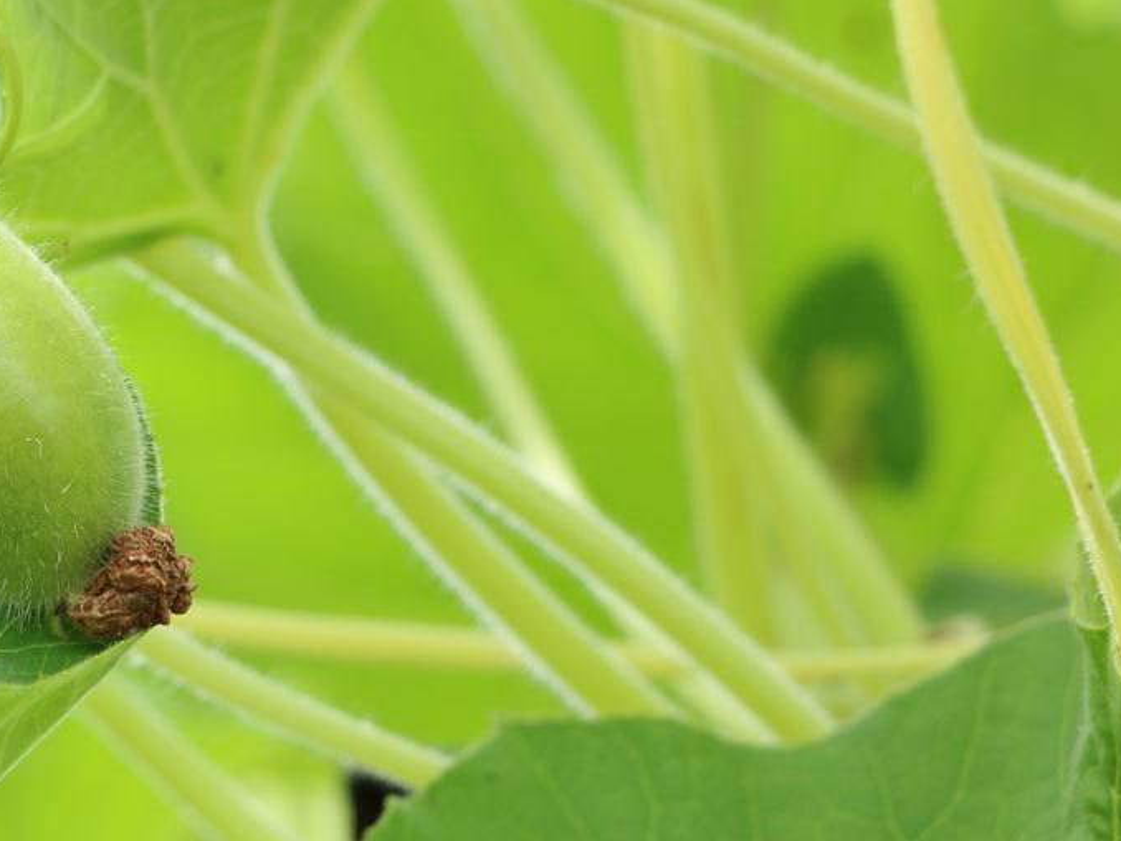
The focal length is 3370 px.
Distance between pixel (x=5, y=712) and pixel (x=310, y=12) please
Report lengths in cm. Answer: Approx. 14.2 centimetres.
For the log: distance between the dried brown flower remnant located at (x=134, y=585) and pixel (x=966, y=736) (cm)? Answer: Approx. 13.6 centimetres.
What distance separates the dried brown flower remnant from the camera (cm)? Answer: Approx. 37.3 centimetres.
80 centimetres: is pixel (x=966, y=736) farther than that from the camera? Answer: No.
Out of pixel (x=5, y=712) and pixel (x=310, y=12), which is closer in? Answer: Pixel (x=5, y=712).
